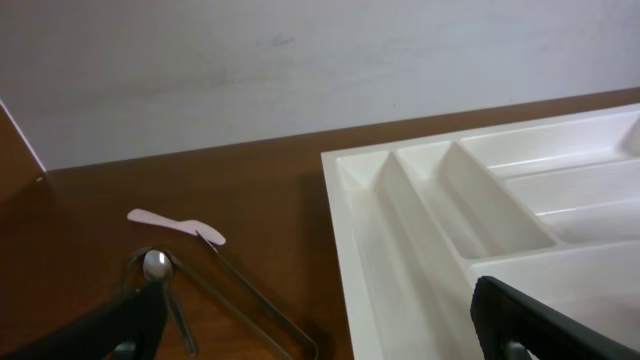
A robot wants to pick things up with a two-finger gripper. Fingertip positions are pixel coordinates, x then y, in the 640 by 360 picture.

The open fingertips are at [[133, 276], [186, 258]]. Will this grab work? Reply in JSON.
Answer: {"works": true}

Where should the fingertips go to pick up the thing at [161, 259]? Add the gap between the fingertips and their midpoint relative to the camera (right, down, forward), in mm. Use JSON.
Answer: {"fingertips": [[147, 286], [171, 255]], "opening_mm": 44, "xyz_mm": [-177, 98, 354]}

